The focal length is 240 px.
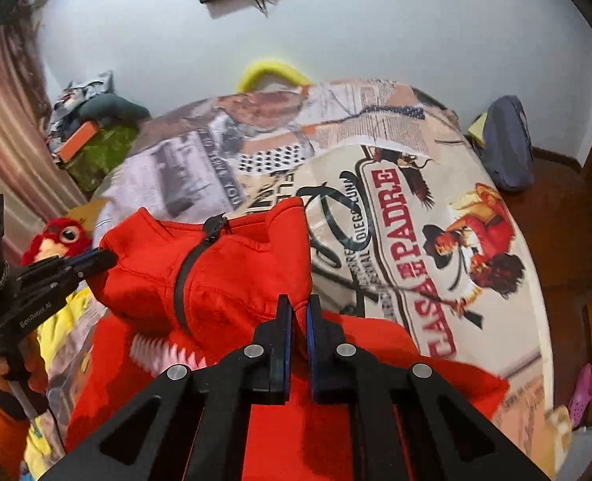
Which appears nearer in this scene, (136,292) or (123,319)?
(136,292)

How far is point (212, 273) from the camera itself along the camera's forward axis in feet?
0.464

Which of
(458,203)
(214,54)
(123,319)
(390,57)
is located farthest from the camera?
(214,54)

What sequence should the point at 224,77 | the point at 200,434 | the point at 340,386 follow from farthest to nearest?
the point at 224,77 → the point at 340,386 → the point at 200,434

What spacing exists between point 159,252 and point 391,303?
212 millimetres

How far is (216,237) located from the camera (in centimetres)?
17.0

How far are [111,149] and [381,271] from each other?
5.293ft

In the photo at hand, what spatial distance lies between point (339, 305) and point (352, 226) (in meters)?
0.114

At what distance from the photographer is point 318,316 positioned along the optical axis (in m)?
0.098

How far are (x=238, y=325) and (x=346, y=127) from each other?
0.352 m

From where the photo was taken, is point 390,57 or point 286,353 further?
point 390,57

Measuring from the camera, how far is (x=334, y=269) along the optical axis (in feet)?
0.889

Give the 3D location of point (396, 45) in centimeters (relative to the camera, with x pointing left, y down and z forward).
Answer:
(-44.9, -86.4, 75.3)

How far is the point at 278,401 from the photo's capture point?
0.064 metres

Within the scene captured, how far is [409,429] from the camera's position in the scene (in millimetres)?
50

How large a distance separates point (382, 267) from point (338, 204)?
0.306 feet

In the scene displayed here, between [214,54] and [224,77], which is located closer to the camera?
[214,54]

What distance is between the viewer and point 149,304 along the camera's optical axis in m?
0.157

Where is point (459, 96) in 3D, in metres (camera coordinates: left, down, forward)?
(-0.814, -0.720, 0.850)

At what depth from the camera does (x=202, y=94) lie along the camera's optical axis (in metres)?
1.120

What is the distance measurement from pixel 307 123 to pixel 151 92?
52.30 inches

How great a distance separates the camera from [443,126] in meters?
0.346

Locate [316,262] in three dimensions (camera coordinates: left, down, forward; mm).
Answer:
(-24, 25, 280)
